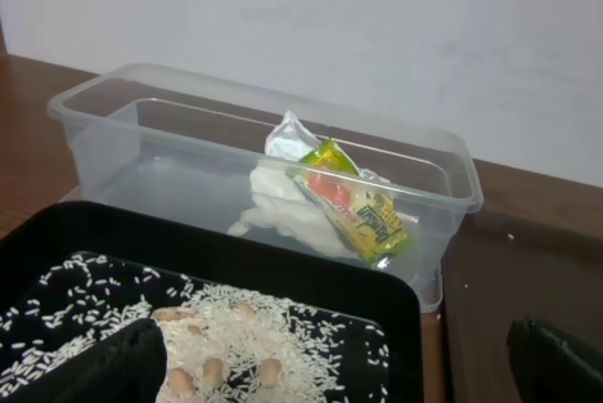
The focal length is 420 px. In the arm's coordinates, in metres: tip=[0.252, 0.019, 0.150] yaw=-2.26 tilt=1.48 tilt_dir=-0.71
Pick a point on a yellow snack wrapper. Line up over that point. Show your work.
Yellow snack wrapper: at (359, 210)
Where the gripper would land: below the picture
Gap right in the picture ~ 0.035 m
Gap up in the picture ~ 0.183 m
Picture right, in the arm's axes = (cos(yaw), sin(yaw)) = (cos(-2.26), sin(-2.26)) = (-0.636, -0.772)
Picture up, in the arm's axes = (-sin(yaw), cos(yaw)) = (0.772, -0.636)
Move = gap right * picture right + gap up * picture up = 0.035 * (-0.636, -0.772) + 0.183 * (0.772, -0.636) = (0.119, -0.143) m
New position = tip + move = (0.252, 0.019) + (0.119, -0.143) = (0.371, -0.124) m
Distance to move = sqrt(0.119**2 + (-0.143)**2) = 0.186 m
Lined up already (within 0.02 m)? 0.186 >= 0.02, so no
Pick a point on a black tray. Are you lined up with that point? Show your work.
Black tray: at (76, 227)
Where the gripper would land: below the picture
Gap right in the picture ~ -0.167 m
Gap up in the picture ~ 0.185 m
Picture right, in the arm's axes = (cos(yaw), sin(yaw)) = (cos(-2.26), sin(-2.26)) = (-0.636, -0.772)
Picture up, in the arm's axes = (-sin(yaw), cos(yaw)) = (0.772, -0.636)
Move = gap right * picture right + gap up * picture up = -0.167 * (-0.636, -0.772) + 0.185 * (0.772, -0.636) = (0.249, 0.011) m
New position = tip + move = (0.252, 0.019) + (0.249, 0.011) = (0.501, 0.030) m
Distance to move = sqrt(0.249**2 + 0.011**2) = 0.249 m
Lined up (within 0.02 m)? 0.249 >= 0.02, so no
